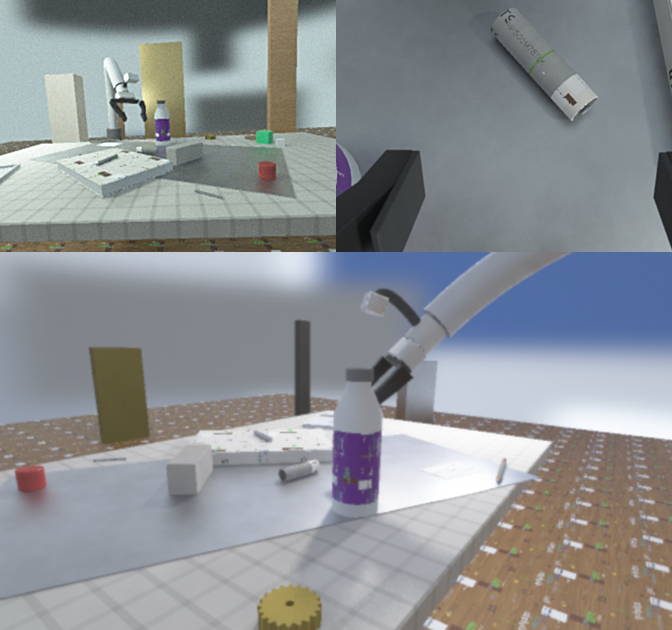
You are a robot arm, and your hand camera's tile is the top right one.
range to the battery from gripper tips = 10.5 cm
